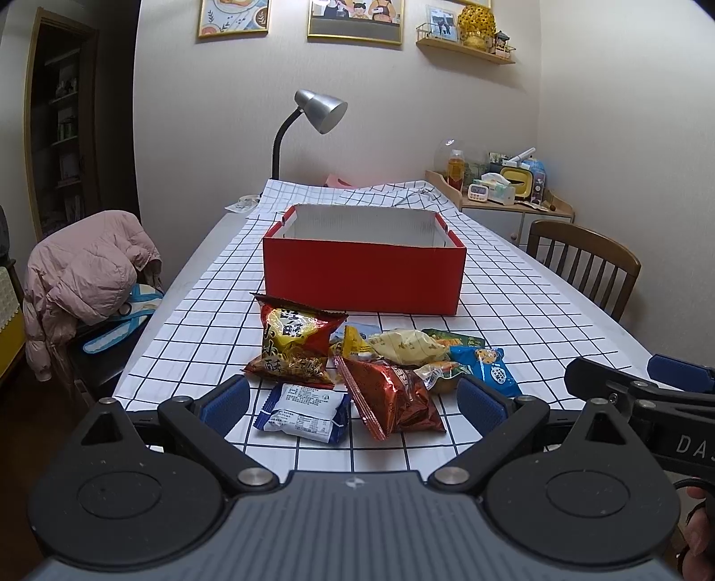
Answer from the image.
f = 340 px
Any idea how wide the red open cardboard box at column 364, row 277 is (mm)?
279 mm
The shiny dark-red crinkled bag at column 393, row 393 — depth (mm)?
260 mm
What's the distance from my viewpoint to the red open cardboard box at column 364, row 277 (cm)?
45.8 cm
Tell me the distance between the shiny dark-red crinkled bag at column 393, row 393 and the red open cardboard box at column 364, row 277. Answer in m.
0.224 m
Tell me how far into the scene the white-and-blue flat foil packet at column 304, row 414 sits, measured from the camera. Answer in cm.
29.1 cm
